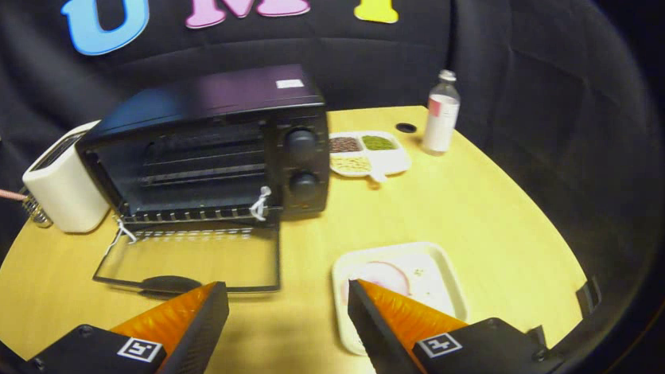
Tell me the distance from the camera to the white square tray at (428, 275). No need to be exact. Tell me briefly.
It's 30 cm away.
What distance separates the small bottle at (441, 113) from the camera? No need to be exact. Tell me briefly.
It's 46 cm away.
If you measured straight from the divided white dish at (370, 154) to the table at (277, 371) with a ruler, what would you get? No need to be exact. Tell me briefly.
Straight line: 44 cm.
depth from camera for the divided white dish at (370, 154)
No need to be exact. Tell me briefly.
The divided white dish at (370, 154) sits about 51 cm away.
